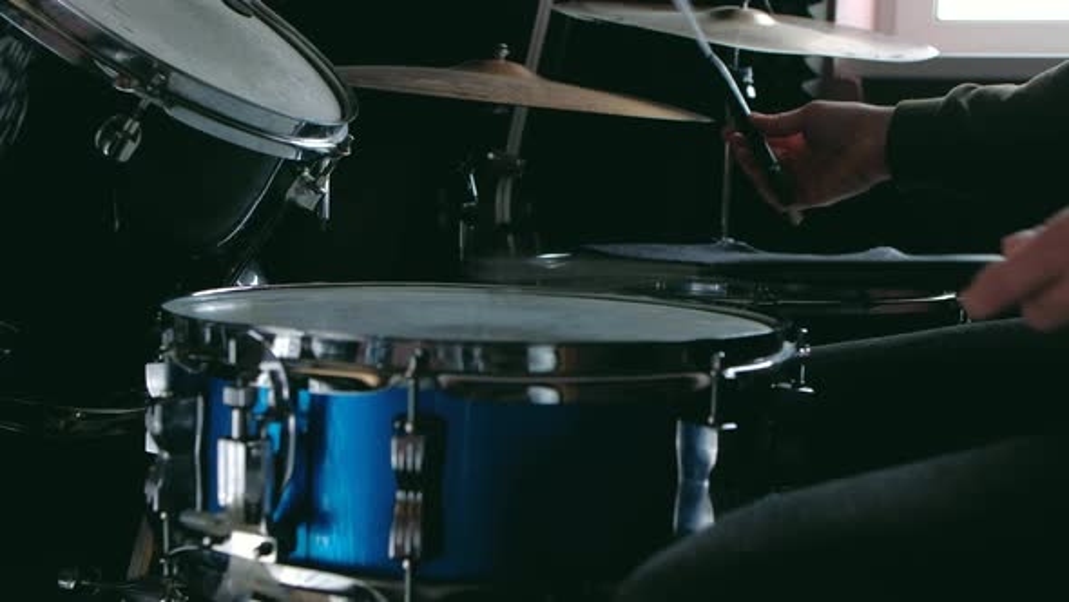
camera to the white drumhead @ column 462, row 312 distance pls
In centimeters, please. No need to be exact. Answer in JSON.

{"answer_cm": 125}

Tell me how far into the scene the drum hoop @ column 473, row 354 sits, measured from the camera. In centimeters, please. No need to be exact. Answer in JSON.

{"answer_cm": 105}

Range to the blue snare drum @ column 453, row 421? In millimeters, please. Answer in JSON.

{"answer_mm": 1069}

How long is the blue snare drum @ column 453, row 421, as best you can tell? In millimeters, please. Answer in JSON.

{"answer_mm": 335}

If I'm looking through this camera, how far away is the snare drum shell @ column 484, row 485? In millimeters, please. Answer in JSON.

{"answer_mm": 1074}

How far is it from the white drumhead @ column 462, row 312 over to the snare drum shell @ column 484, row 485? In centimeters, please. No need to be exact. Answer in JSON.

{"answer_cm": 20}

